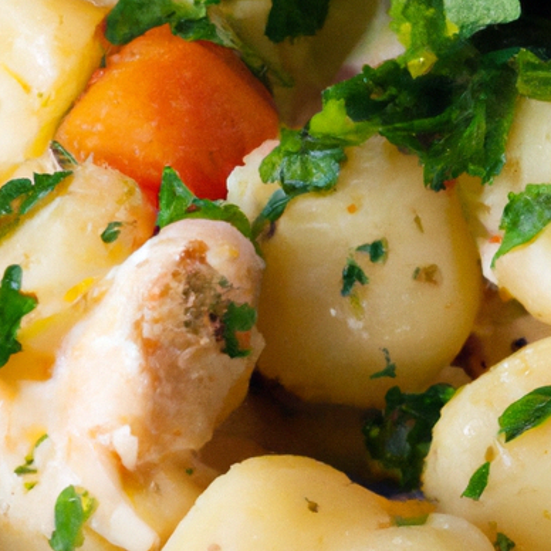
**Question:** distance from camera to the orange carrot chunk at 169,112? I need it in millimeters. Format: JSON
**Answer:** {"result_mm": 226}

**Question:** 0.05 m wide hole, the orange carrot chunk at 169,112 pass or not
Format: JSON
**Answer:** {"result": true}

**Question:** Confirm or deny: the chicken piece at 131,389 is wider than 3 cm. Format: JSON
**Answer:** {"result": false}

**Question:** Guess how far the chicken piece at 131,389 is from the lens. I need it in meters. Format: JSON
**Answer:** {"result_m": 0.205}

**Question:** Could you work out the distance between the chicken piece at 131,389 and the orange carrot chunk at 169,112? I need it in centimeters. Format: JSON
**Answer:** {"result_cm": 3.4}

